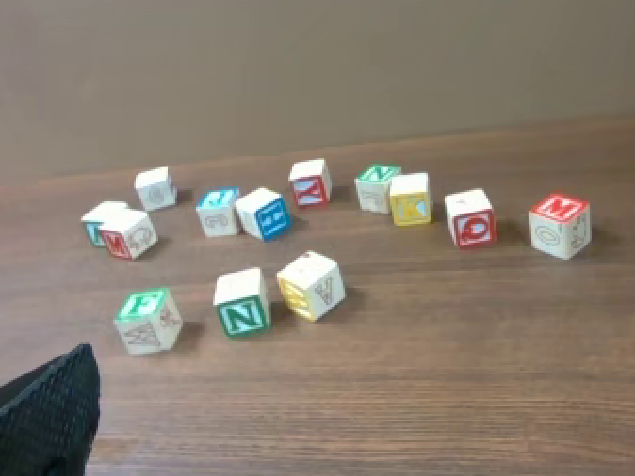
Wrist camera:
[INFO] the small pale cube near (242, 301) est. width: 0.032 m.
